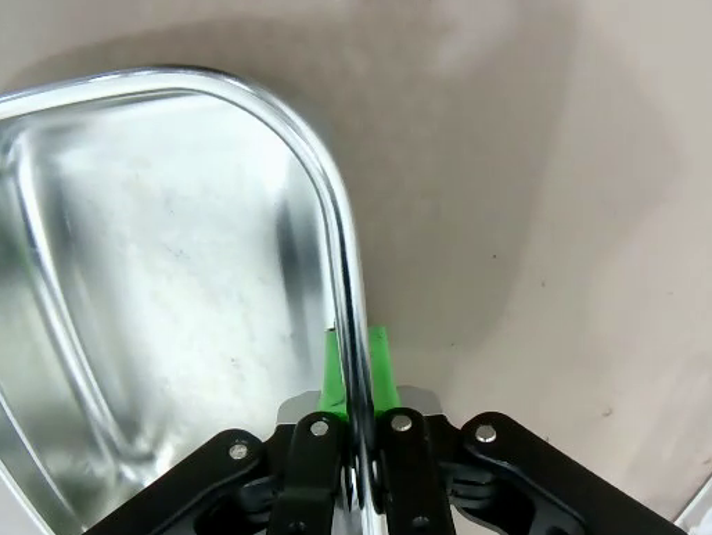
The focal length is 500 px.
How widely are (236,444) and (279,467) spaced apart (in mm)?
11

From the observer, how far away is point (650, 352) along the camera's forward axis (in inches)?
6.02

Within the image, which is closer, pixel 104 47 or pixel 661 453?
pixel 104 47

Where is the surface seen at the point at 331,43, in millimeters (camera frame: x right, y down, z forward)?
(-7, -56, 118)

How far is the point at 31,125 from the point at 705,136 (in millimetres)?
202

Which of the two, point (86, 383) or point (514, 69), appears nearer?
point (514, 69)

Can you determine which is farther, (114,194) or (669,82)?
(114,194)

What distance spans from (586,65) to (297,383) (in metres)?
0.129

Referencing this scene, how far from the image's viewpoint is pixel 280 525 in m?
0.078

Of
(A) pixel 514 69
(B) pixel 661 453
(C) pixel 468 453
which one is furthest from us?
(B) pixel 661 453

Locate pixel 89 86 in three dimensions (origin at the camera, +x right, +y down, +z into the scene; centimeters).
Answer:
(-6.6, -4.3, 10.5)

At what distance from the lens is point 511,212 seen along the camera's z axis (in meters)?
0.134

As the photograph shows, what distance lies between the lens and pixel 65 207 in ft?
0.450

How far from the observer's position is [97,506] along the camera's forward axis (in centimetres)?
19.0

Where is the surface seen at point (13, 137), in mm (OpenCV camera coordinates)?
(-108, -39, 128)

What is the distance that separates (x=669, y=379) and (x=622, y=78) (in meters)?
0.112

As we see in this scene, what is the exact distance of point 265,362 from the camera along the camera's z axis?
157 millimetres

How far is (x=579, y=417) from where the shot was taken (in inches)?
6.58

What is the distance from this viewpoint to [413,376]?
0.161 metres

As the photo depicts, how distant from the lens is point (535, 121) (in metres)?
0.123

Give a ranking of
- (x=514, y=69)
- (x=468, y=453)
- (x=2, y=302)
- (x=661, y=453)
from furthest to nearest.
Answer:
(x=661, y=453) > (x=2, y=302) > (x=514, y=69) > (x=468, y=453)

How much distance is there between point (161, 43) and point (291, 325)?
0.292ft

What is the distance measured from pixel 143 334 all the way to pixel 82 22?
3.94 inches
